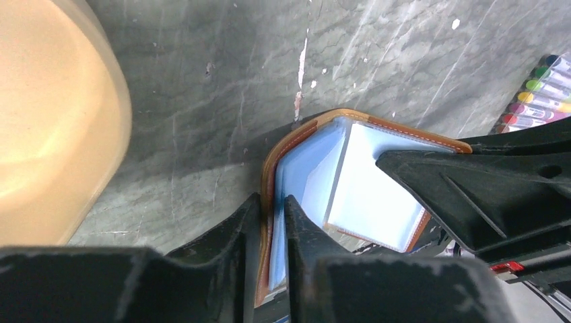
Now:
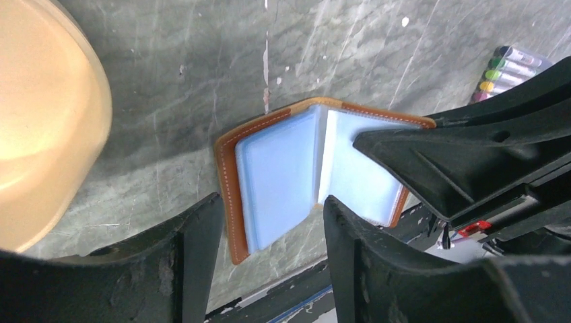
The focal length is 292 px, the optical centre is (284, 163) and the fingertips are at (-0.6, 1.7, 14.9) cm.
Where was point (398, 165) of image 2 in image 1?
[424, 189]
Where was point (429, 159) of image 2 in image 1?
[460, 186]
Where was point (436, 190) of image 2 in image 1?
[463, 219]
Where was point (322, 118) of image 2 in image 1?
[347, 132]
